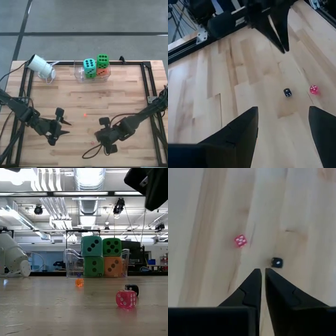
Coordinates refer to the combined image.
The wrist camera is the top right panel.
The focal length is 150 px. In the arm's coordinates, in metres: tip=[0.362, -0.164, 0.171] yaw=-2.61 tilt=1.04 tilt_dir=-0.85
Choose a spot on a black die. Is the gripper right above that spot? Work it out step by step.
Black die: pixel (287, 92)
Where the gripper would land: (312, 162)
Offset right in the picture ~ -0.029 m
Offset up in the picture ~ 0.141 m
Picture right, in the arm's axes = (cos(yaw), sin(yaw)) = (cos(-2.61), sin(-2.61)) = (-0.862, -0.507)
Picture up, in the arm's axes = (-sin(yaw), cos(yaw)) = (0.507, -0.862)
Move = offset right * picture right + offset up * picture up = -0.029 * (-0.862, -0.507) + 0.141 * (0.507, -0.862) = (0.096, -0.107) m
Goal = tip + move = (0.362, -0.164) + (0.096, -0.107) = (0.458, -0.271) m
Distance to move = sqrt(0.096**2 + (-0.107)**2) = 0.144 m
Lined up (within 0.02 m)? 0.144 >= 0.02, so no
